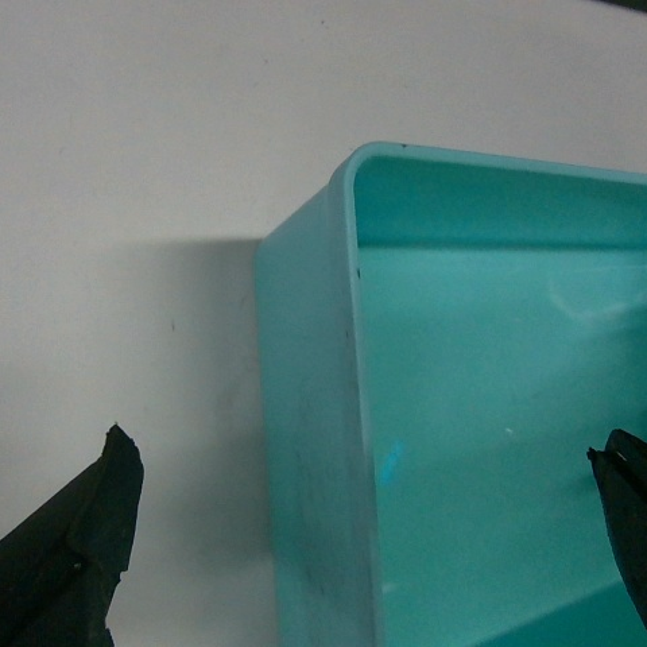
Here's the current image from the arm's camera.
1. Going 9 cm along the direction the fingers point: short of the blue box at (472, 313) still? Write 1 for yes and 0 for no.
1
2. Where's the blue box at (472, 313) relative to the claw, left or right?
right
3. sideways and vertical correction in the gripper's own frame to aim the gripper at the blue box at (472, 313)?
right by 7.1 cm and down by 6.9 cm
